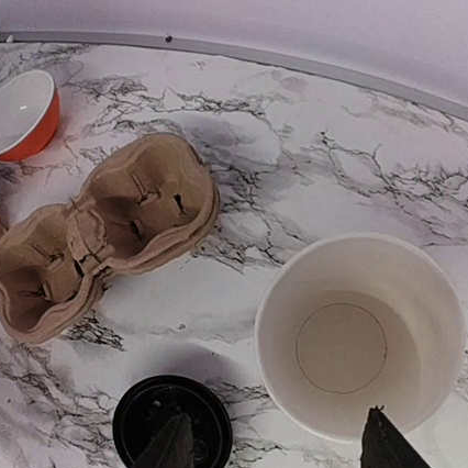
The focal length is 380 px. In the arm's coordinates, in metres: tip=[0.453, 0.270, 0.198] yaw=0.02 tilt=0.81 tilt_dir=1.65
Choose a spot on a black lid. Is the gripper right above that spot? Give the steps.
Black lid: pixel (156, 399)
Going straight down, the gripper lands at: (284, 417)
Error right in the picture ~ -0.104 m
Error up in the picture ~ -0.003 m
Picture right, in the arm's axes = (cos(yaw), sin(yaw)) = (cos(0.02), sin(0.02)) = (1.000, 0.020)
Picture up, in the arm's axes = (-sin(yaw), cos(yaw)) = (-0.020, 1.000)
Move = error right * picture right + error up * picture up = -0.104 * (1.000, 0.020) + (-0.003) * (-0.020, 1.000) = (-0.104, -0.005) m
New position = tip + move = (0.453, 0.270) + (-0.104, -0.005) = (0.349, 0.265) m
Distance to move = sqrt((-0.104)**2 + (-0.005)**2) = 0.104 m
Lined up (within 0.02 m)? 0.104 >= 0.02, so no
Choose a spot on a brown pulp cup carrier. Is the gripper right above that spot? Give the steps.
Brown pulp cup carrier: pixel (144, 208)
Going straight down, the gripper lands at: (284, 417)
Error right in the picture ~ -0.125 m
Error up in the picture ~ 0.157 m
Picture right, in the arm's axes = (cos(yaw), sin(yaw)) = (cos(0.02), sin(0.02)) = (1.000, 0.020)
Picture up, in the arm's axes = (-sin(yaw), cos(yaw)) = (-0.020, 1.000)
Move = error right * picture right + error up * picture up = -0.125 * (1.000, 0.020) + 0.157 * (-0.020, 1.000) = (-0.128, 0.154) m
New position = tip + move = (0.453, 0.270) + (-0.128, 0.154) = (0.325, 0.424) m
Distance to move = sqrt((-0.128)**2 + 0.154**2) = 0.200 m
Lined up (within 0.02 m)? 0.200 >= 0.02, so no
